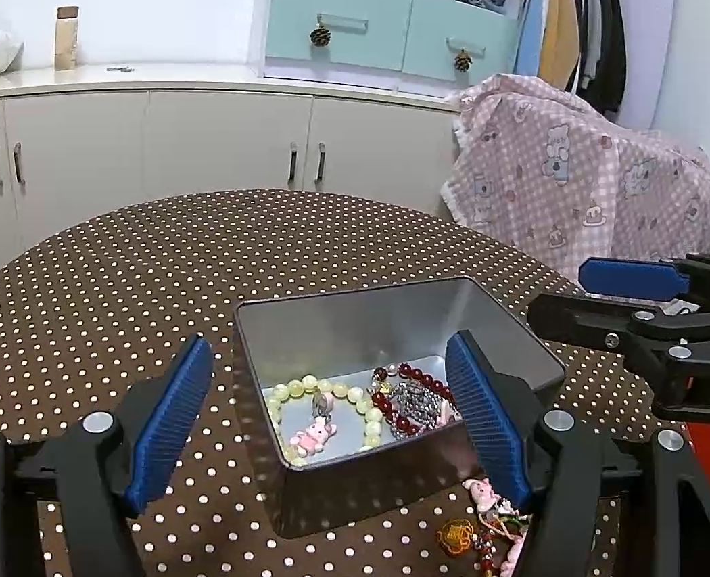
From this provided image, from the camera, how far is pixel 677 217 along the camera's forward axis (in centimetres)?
81.7

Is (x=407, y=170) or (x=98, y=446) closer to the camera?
(x=98, y=446)

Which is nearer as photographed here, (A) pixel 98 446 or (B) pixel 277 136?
(A) pixel 98 446

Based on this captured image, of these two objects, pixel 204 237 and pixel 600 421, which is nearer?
pixel 600 421

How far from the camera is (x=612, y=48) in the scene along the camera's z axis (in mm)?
1029

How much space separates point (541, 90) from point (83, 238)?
3.701 feet

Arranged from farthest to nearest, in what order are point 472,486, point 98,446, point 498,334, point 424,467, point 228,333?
point 228,333
point 498,334
point 472,486
point 424,467
point 98,446

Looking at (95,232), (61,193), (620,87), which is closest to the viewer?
(95,232)

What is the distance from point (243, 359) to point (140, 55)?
4.244ft

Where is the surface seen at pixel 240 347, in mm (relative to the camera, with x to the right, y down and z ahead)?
(-48, 26, 173)

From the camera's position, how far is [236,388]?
0.672 feet

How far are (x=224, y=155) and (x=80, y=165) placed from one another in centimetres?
35.0

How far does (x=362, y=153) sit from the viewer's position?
0.991 metres

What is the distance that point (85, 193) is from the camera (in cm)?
81.3

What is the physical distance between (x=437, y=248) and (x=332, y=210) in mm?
123

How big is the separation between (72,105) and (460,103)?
95.4 cm

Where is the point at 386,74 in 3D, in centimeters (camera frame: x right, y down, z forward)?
(8.9, -55.5, 98.9)

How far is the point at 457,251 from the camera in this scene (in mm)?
419

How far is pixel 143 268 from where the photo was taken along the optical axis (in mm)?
303

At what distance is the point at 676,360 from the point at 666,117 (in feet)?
4.991

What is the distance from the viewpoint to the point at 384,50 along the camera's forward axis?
0.948 m

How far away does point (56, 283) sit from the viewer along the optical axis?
0.861 feet

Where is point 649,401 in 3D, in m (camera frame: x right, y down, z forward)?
(0.230, 0.097, 0.261)
